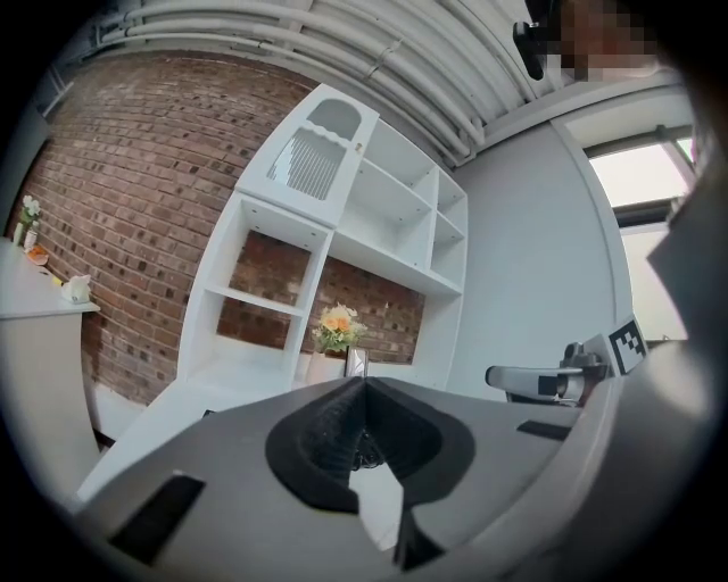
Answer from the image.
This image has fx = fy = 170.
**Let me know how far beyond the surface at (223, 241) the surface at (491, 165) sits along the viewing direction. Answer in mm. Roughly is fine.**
710 mm

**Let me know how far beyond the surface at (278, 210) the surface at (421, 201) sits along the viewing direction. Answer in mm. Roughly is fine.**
275 mm

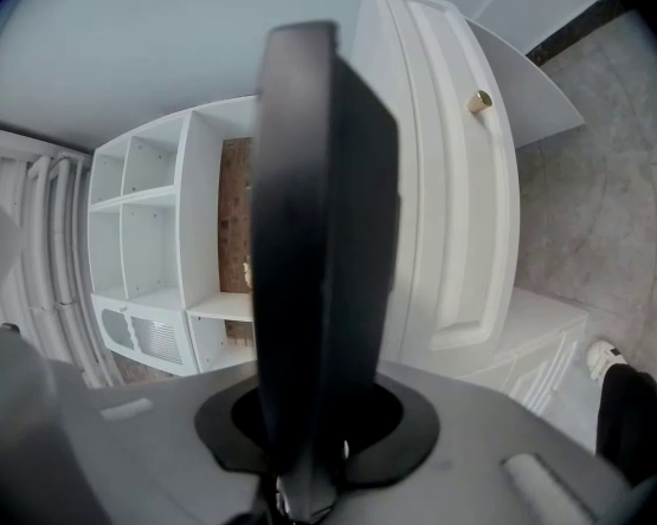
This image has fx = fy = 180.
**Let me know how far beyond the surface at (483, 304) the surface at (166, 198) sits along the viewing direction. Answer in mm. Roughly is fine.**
311 mm

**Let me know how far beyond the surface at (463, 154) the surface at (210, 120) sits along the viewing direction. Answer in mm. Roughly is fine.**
338 mm

